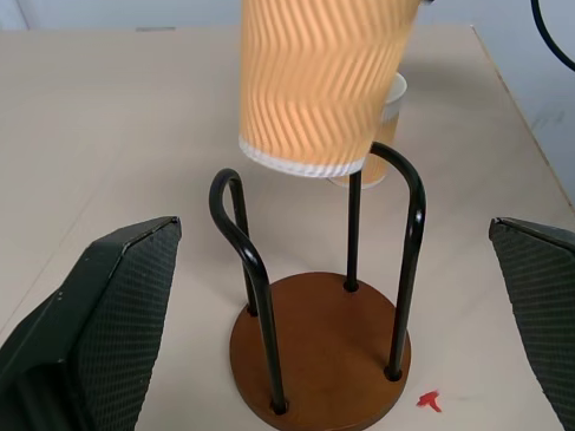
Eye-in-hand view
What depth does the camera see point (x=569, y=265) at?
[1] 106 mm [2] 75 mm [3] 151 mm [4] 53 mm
2
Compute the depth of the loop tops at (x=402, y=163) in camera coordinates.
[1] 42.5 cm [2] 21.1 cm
2
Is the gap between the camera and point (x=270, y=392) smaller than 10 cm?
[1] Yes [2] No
2
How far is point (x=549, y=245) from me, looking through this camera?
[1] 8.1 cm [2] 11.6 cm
1
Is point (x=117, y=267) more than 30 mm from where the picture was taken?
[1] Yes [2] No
1
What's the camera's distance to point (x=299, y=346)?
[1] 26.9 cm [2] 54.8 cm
1
